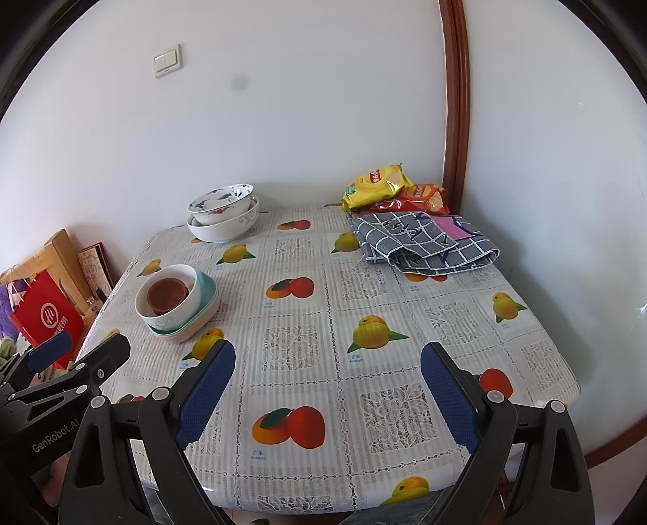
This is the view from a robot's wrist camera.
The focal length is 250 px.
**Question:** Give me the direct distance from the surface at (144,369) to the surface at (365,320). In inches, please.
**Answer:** Approximately 14.2 in.

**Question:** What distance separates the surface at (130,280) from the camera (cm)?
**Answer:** Approximately 48.2 cm.

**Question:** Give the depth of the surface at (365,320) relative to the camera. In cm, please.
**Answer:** Approximately 36.3 cm.

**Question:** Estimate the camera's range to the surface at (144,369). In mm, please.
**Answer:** Approximately 294 mm.

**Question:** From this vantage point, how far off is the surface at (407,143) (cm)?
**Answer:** Approximately 64.3 cm.

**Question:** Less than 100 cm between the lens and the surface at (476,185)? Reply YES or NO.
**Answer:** YES.

